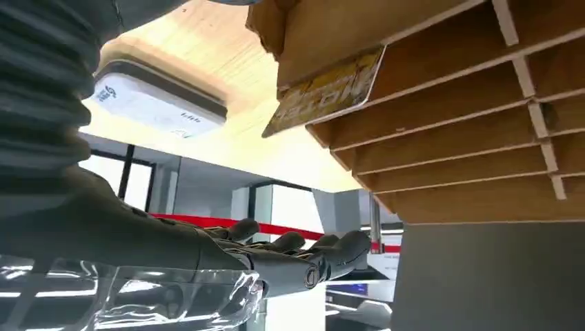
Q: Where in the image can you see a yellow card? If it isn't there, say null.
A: x=324, y=93
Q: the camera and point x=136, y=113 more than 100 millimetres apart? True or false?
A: True.
